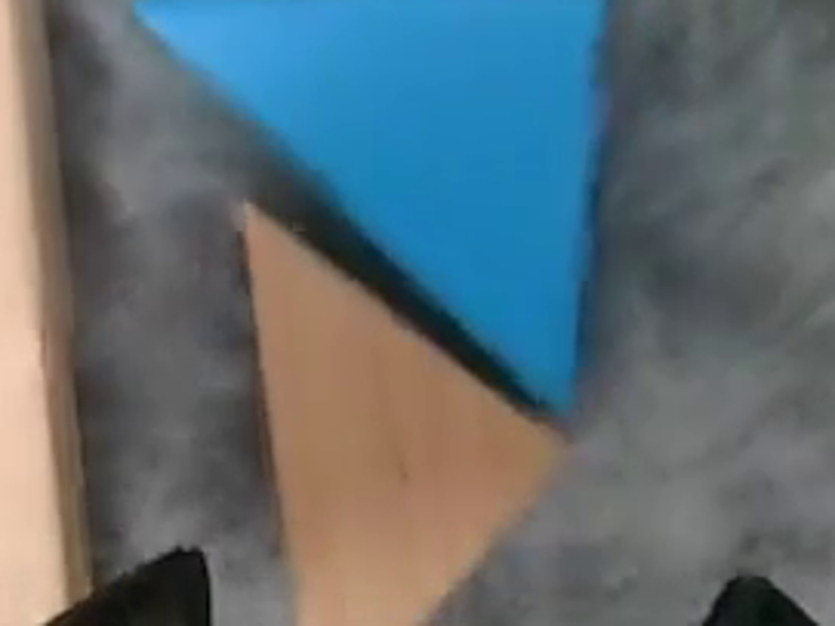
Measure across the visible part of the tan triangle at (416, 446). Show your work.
True span ≈ 2.3 cm
Opposite edges: (276, 465), (548, 429)
Apparent span = √((548 − 276)² + (465 − 429)²) = 274 px
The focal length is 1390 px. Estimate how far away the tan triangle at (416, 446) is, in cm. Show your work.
Distance = focal length × true span / apparent span = 1390 × 2.3 / 274 = 11.7 cm
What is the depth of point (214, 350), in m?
0.121
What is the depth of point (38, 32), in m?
0.107
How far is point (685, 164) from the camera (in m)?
0.113
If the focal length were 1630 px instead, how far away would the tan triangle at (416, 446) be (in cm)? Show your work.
Distance = focal length × true span / apparent span = 1630 × 2.3 / 274 = 13.7 cm
